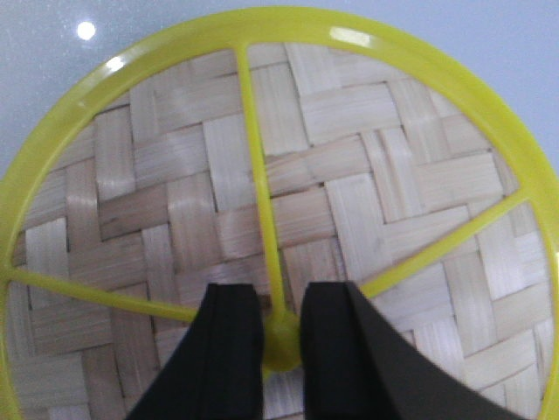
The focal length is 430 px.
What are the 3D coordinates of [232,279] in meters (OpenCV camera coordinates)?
(-0.014, 0.025, 0.134)

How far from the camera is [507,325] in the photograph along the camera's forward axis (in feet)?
0.484

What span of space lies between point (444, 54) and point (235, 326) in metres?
0.124

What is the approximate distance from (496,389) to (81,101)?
173 millimetres

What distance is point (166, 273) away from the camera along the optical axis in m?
0.137

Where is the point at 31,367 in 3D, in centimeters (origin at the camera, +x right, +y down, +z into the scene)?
(-8.1, 5.6, 14.4)

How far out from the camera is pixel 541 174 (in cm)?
15.6

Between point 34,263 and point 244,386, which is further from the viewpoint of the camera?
point 34,263

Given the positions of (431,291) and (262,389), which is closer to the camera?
(262,389)

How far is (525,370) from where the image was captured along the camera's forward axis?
5.87 inches

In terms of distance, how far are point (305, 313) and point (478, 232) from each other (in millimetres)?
74

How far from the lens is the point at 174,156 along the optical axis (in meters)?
0.144

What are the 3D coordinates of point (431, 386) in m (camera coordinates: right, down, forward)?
(0.026, 0.031, 0.073)

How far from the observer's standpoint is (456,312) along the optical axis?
0.466ft

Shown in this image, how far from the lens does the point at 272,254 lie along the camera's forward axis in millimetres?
133

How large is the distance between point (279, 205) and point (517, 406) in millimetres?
108

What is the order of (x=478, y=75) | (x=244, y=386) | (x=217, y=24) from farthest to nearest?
(x=478, y=75), (x=217, y=24), (x=244, y=386)

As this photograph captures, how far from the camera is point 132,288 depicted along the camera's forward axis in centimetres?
13.8

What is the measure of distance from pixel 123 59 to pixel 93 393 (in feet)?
0.370

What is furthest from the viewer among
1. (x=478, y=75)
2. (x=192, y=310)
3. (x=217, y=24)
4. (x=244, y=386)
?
(x=478, y=75)

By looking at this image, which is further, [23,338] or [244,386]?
[23,338]

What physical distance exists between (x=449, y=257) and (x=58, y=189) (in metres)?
0.134

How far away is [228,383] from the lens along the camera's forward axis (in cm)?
7.8
